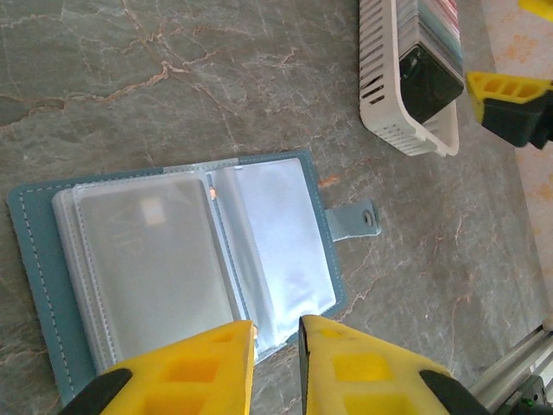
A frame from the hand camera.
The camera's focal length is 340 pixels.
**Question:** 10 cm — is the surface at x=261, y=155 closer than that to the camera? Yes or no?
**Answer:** no

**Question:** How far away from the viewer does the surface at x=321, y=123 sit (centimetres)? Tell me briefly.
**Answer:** Somewhere near 25 cm.

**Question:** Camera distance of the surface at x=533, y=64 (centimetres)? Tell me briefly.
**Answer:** 64 cm, roughly.

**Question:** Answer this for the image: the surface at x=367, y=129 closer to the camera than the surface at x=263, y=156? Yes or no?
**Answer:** no

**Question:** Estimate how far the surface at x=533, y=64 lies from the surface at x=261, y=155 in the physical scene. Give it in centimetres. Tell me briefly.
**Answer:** Best guess: 72 cm.

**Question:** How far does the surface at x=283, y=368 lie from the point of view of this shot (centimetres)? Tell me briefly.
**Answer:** 18 cm.

